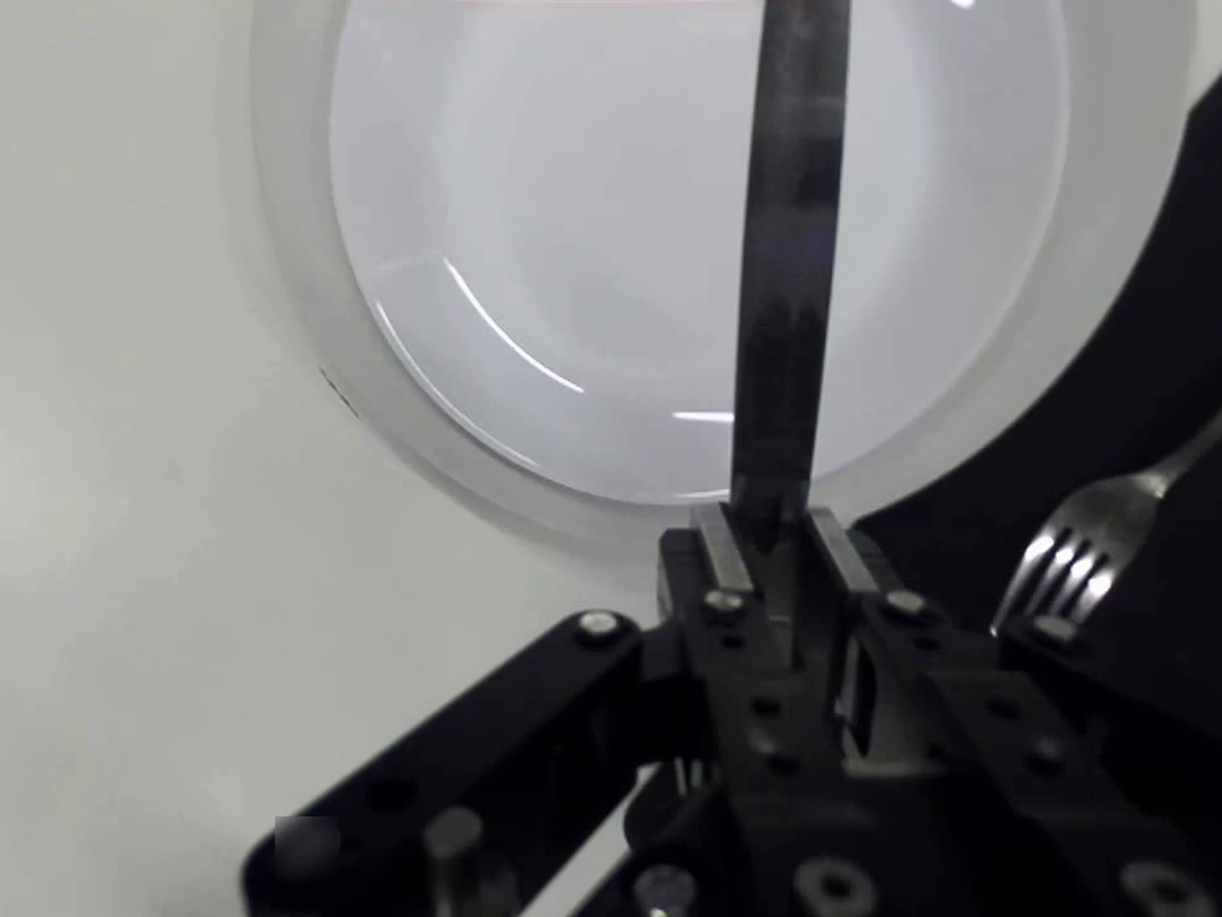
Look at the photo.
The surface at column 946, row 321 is 2.2 centimeters above the table.
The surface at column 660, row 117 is 1.5 centimeters above the table.
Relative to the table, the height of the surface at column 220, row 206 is 0.0 centimeters.
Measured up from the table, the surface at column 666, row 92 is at 1.5 centimeters.
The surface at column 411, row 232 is 2.3 centimeters above the table.
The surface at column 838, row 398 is 1.9 centimeters above the table.
